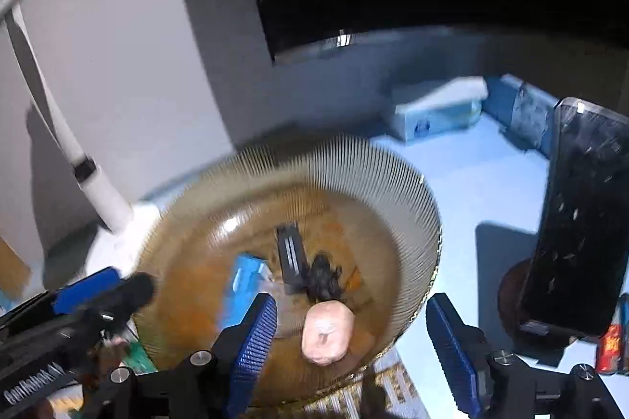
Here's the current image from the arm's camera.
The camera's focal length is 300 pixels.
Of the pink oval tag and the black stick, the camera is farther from the black stick.
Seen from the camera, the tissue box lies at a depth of 0.376 metres.
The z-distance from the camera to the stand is 0.148 metres.
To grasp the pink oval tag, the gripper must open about 0.038 metres.
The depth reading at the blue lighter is 0.236 metres.
